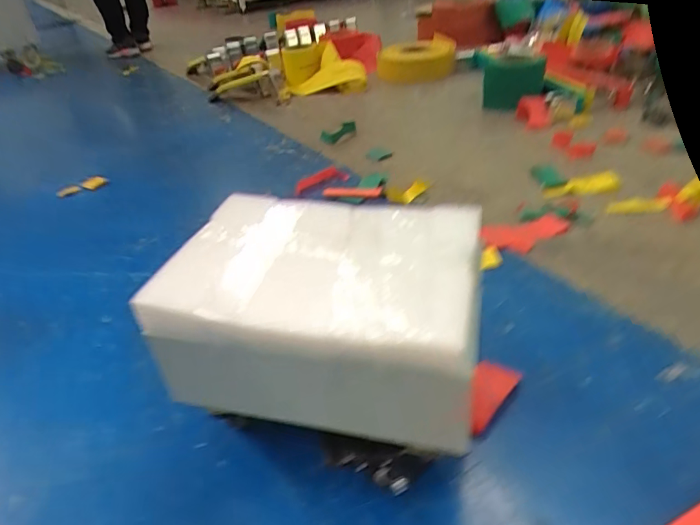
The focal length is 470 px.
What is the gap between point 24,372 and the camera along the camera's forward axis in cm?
74.1

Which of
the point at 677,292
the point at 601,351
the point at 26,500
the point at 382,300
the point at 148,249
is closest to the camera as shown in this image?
the point at 382,300

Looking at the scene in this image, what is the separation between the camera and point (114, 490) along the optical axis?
54.0 centimetres

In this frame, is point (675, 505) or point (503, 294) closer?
point (675, 505)

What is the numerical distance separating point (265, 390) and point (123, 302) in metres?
0.495

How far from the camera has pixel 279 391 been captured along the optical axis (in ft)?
1.473

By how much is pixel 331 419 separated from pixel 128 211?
3.145 feet

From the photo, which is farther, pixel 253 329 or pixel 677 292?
pixel 677 292

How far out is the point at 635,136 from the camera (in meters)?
1.211

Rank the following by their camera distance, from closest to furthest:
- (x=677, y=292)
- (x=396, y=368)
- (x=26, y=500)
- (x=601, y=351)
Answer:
(x=396, y=368), (x=26, y=500), (x=601, y=351), (x=677, y=292)

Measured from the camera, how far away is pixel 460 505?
0.478 metres

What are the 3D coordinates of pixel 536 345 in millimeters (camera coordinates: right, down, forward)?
(254, 114, 646)

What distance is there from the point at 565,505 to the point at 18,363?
807 mm

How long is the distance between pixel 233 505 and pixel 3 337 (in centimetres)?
58.2

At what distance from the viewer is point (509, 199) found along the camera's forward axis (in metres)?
1.047

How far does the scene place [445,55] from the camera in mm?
2112

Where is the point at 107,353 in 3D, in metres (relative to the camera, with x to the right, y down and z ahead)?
(-0.374, 0.140, 0.729)

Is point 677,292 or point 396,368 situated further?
point 677,292

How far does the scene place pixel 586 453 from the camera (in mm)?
524

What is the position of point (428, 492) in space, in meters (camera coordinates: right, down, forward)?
(0.082, 0.240, 0.492)

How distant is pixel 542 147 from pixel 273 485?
1.052 metres

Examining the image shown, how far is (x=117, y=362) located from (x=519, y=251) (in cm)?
68.7

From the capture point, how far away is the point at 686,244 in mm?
807
